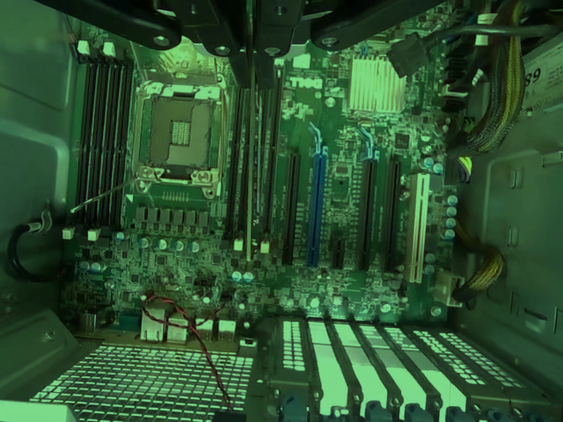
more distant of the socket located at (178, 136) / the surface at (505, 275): The socket located at (178, 136).
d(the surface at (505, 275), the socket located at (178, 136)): 0.264 meters.
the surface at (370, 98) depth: 0.279 meters.
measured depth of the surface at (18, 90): 0.230 meters.
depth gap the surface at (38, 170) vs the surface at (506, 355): 0.039 meters.
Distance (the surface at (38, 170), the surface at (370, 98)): 0.264 meters.
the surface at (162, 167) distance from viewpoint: 0.285 meters.
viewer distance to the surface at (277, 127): 0.285 meters.
